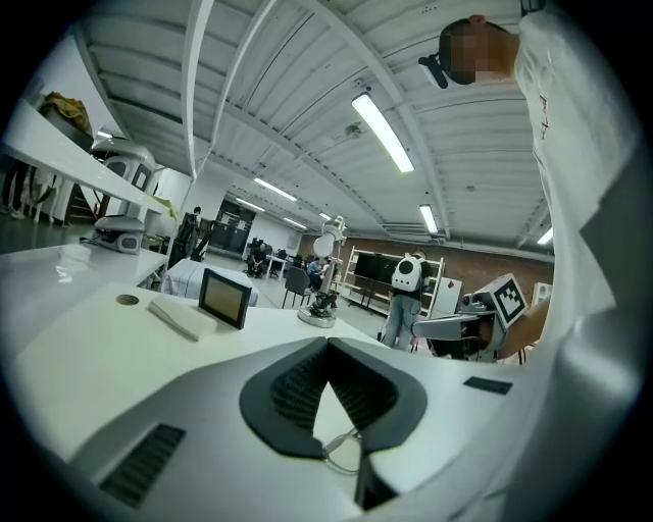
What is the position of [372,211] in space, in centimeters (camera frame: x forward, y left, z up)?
(405.9, -132.7, 127.0)

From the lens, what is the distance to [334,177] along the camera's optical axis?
10.055 ft

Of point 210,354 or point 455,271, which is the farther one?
point 455,271

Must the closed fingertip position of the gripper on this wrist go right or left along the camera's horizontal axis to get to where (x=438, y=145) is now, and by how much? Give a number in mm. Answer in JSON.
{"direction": "right", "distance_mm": 1522}

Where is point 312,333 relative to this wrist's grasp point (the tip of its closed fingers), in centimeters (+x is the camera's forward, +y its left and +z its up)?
(33.2, 4.5, -18.2)

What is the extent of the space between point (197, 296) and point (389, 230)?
4712 mm

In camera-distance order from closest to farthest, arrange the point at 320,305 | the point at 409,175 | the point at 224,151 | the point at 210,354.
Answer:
1. the point at 210,354
2. the point at 320,305
3. the point at 409,175
4. the point at 224,151

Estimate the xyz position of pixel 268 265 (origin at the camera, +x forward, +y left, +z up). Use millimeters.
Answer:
(4398, 1658, -246)

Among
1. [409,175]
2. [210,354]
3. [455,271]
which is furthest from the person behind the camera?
[455,271]

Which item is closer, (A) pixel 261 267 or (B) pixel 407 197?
(B) pixel 407 197

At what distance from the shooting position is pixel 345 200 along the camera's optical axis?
3.965m

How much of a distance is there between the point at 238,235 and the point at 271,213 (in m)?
1.274

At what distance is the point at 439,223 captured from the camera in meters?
3.314

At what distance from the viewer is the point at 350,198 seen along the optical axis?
347.1 centimetres

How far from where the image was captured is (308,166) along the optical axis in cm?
270.0

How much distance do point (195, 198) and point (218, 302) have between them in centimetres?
491.3

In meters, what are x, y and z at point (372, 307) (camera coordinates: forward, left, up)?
(4.256, -1.398, -1.464)

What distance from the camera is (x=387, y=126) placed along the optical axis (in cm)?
125.5

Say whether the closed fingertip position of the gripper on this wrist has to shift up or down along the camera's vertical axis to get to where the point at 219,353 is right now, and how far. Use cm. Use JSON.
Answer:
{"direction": "down", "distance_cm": 12.1}

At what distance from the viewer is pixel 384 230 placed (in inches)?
177.52

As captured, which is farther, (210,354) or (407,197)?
(407,197)

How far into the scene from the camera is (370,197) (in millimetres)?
3480

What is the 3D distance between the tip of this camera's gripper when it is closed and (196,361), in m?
0.252

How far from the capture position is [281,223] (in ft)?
15.676

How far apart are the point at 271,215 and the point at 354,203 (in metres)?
2.638

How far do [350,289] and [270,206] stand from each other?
376.6cm
